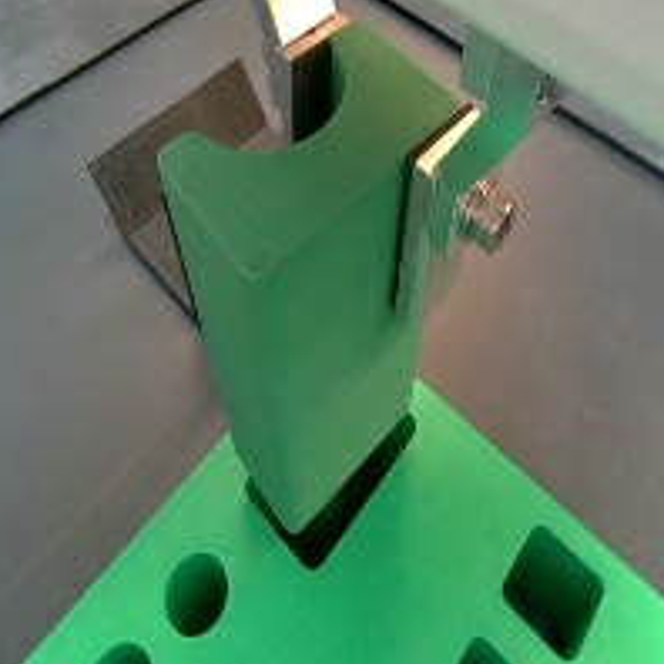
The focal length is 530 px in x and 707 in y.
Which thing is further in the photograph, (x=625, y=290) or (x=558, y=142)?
(x=558, y=142)

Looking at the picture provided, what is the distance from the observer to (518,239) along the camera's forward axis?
1.069 ft

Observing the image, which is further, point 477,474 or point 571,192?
point 571,192

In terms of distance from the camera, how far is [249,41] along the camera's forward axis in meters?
0.448

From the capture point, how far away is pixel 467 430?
0.207 metres

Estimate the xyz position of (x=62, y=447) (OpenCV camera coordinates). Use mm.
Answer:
(-138, 44, 266)

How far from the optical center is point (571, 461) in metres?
0.253

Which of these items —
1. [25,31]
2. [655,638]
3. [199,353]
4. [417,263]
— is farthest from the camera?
[25,31]

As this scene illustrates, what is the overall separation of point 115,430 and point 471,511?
0.181 metres

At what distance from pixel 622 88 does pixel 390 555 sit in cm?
14.7

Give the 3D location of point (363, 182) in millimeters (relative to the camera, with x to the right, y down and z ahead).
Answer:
(7, -23, 111)

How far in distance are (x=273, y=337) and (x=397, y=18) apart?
0.409 m

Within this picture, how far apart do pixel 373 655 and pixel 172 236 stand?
230 millimetres

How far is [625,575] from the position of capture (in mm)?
178

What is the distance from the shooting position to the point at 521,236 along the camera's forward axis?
327mm

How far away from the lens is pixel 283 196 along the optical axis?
0.359ft

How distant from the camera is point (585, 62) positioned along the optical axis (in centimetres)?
6.4

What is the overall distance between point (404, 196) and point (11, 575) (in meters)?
0.224

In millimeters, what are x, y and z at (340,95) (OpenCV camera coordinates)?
(2, -45, 135)

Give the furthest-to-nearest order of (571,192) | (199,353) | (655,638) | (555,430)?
(571,192) → (199,353) → (555,430) → (655,638)

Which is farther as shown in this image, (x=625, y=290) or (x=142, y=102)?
(x=142, y=102)

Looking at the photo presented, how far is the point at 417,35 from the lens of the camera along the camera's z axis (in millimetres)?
444

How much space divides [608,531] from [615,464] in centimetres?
2.8
